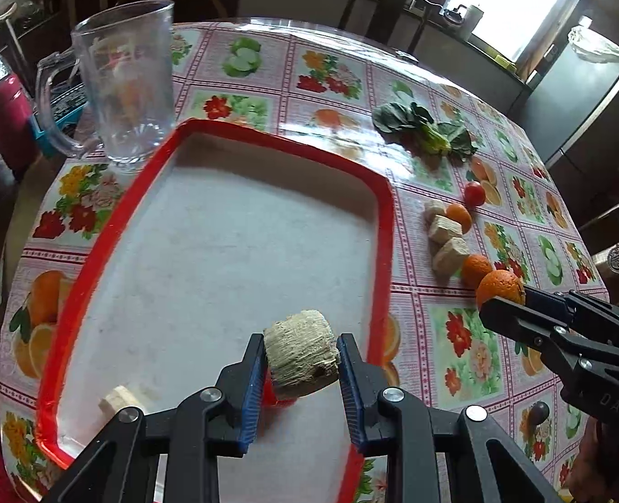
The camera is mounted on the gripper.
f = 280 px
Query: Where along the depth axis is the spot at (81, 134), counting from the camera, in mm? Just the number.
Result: 211
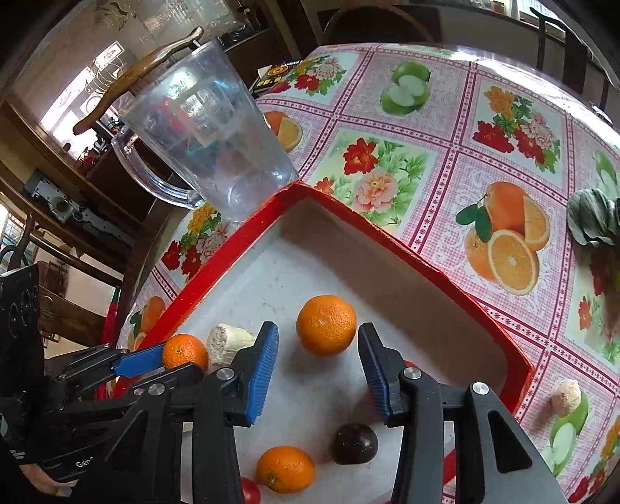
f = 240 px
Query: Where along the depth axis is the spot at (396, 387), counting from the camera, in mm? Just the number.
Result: 72
